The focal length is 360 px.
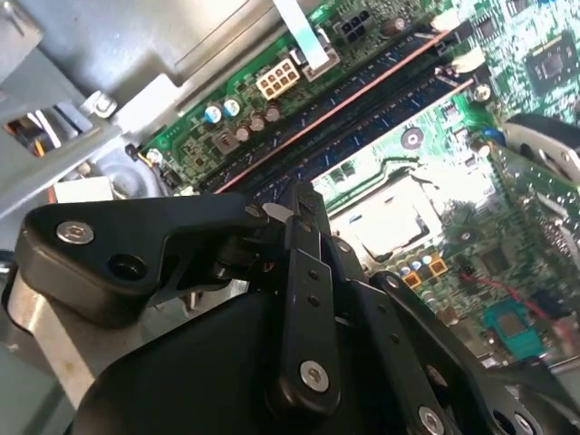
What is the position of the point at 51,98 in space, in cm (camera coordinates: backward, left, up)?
(-16.3, 10.9, 5.4)

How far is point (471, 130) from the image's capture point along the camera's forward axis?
0.189 metres

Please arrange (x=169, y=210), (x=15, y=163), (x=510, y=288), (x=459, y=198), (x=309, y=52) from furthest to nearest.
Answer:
(x=510, y=288)
(x=459, y=198)
(x=309, y=52)
(x=15, y=163)
(x=169, y=210)

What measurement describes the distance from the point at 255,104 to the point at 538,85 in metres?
0.142

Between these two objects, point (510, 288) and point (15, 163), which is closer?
point (15, 163)

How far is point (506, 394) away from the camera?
0.086 m

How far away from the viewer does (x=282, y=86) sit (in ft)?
0.546

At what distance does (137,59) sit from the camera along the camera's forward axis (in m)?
0.186

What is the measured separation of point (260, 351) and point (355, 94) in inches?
4.66

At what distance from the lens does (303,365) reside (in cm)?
6.3

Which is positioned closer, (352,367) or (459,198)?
(352,367)

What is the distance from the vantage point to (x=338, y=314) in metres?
0.099

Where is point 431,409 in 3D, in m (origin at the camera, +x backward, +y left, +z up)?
(-0.067, -0.027, -0.036)

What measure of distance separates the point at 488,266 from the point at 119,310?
0.234 metres

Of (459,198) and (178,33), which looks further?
(459,198)

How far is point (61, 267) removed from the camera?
6.2 cm

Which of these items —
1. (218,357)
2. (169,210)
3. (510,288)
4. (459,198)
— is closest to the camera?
(218,357)

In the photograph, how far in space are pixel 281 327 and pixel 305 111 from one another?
4.93 inches

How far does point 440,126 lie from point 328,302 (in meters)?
0.143

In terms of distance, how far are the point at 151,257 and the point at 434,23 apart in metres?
0.146

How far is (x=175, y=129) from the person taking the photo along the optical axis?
189 millimetres

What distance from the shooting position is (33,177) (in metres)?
0.130

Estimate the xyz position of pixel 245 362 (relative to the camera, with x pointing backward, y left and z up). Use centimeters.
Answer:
(-6.6, 0.8, -2.7)
